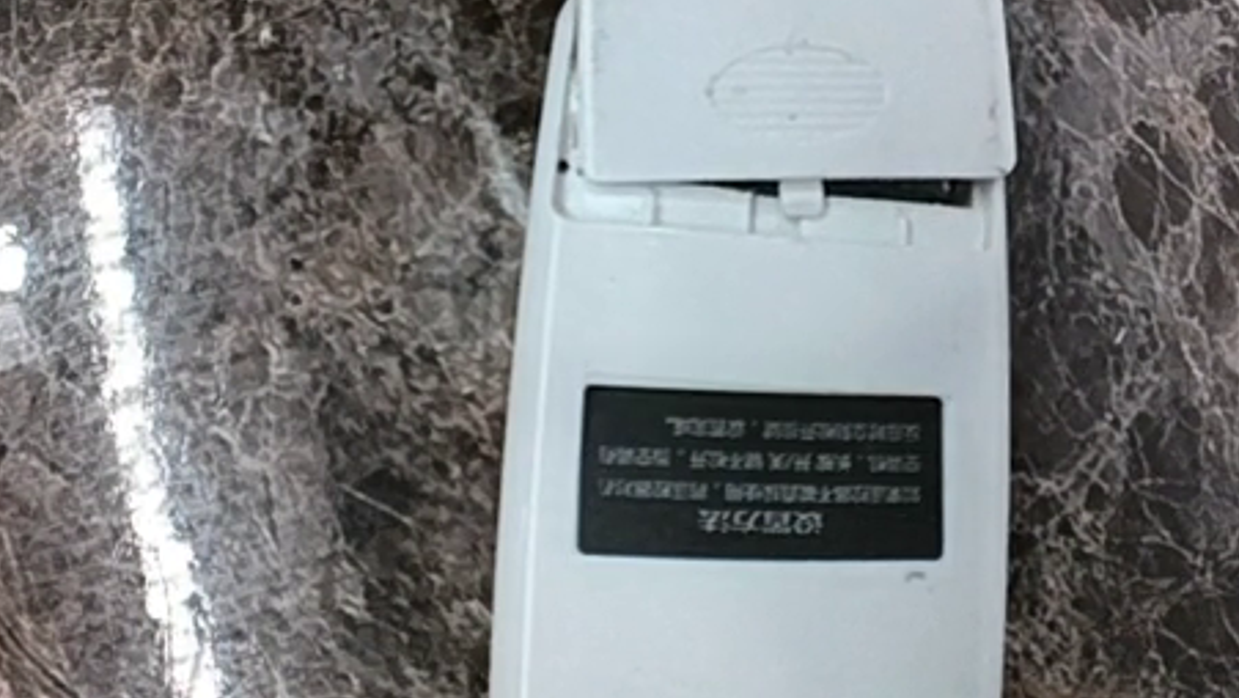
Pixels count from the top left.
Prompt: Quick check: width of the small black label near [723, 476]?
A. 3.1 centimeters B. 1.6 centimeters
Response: B.

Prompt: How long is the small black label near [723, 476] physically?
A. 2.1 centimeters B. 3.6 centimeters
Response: B.

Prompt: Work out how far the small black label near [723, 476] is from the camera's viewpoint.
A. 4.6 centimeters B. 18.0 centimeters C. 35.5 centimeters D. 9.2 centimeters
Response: D.

